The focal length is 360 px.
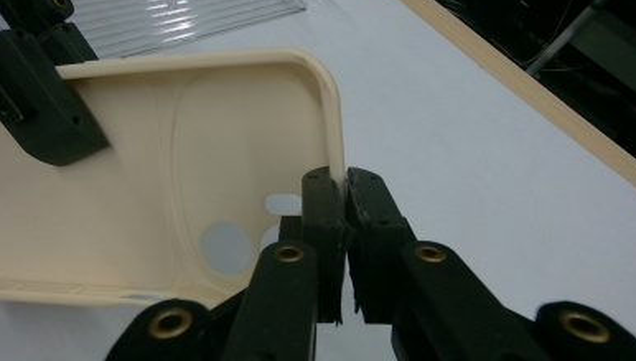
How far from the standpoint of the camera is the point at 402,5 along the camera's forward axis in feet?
1.37

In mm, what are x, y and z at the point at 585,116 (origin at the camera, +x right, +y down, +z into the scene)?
(1191, -287, 1610)

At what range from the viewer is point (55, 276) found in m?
0.12

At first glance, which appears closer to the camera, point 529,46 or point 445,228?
point 445,228

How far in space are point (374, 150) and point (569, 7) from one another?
1.74 meters

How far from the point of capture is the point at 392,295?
7.6cm

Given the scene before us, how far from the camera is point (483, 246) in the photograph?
0.26 meters

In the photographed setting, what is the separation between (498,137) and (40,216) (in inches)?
13.32

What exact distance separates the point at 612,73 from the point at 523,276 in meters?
1.55

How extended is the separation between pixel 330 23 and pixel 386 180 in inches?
7.31

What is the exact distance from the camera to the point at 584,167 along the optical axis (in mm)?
339

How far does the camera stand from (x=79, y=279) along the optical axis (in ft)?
0.40

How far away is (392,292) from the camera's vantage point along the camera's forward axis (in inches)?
3.00

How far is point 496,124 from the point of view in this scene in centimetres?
34.1

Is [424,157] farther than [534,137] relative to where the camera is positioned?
No

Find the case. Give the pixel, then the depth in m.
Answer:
[165, 183], 0.107 m

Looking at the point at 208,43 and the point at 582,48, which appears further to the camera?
the point at 582,48

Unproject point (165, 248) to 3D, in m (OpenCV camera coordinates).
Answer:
(-0.050, 0.022, 0.115)
